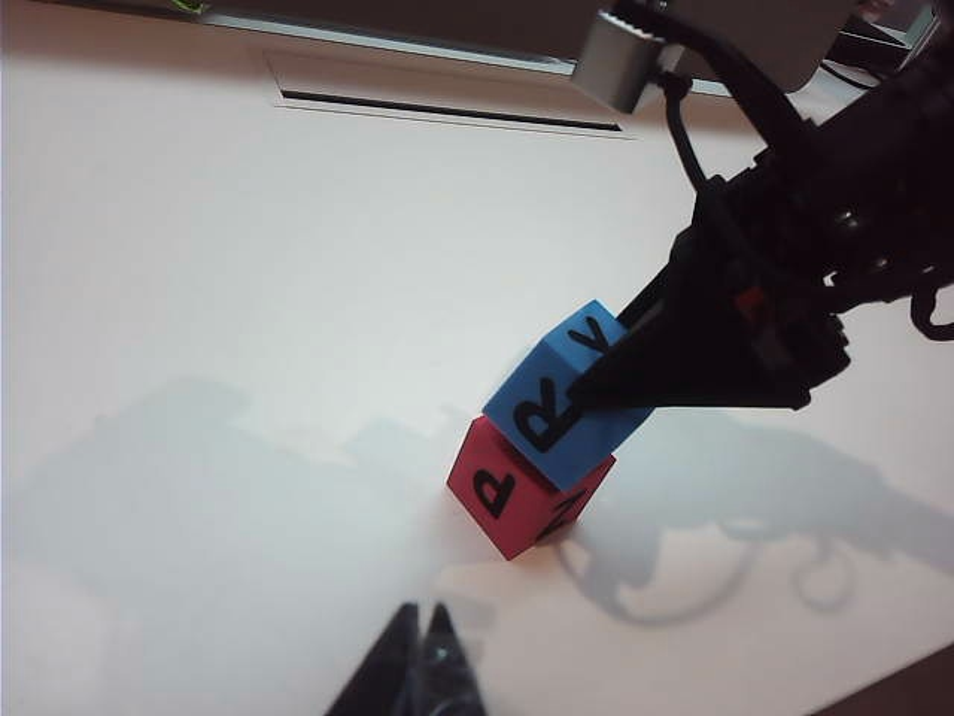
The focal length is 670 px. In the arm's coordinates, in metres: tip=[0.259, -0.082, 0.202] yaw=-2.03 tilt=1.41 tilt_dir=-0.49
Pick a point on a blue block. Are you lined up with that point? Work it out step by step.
Blue block: pixel (564, 440)
Going straight down, the gripper lands: below the picture
Offset right in the picture ≈ 0.065 m
Offset up in the picture ≈ 0.151 m
Picture right, in the arm's axes = (cos(yaw), sin(yaw)) = (cos(-2.03), sin(-2.03)) = (-0.443, -0.896)
Picture up, in the arm's axes = (-sin(yaw), cos(yaw)) = (0.896, -0.443)
Move = offset right × picture right + offset up × picture up = 0.065 × (-0.443, -0.896) + 0.151 × (0.896, -0.443) = (0.107, -0.125) m
Target = tip + move = (0.259, -0.082) + (0.107, -0.125) = (0.366, -0.207) m
Distance to move = √(0.107² + (-0.125)²) = 0.165 m
Lined up (within 0.02 m)? 0.165 ≥ 0.02, so no
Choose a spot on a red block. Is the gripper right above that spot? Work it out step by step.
Red block: pixel (504, 492)
Going straight down, the gripper lands: below the picture
Offset right in the picture ≈ 0.052 m
Offset up in the picture ≈ 0.159 m
Picture right, in the arm's axes = (cos(yaw), sin(yaw)) = (cos(-2.03), sin(-2.03)) = (-0.443, -0.896)
Picture up, in the arm's axes = (-sin(yaw), cos(yaw)) = (0.896, -0.443)
Move = offset right × picture right + offset up × picture up = 0.052 × (-0.443, -0.896) + 0.159 × (0.896, -0.443) = (0.119, -0.117) m
Target = tip + move = (0.259, -0.082) + (0.119, -0.117) = (0.378, -0.199) m
Distance to move = √(0.119² + (-0.117)²) = 0.167 m
Lined up (within 0.02 m)? 0.167 ≥ 0.02, so no
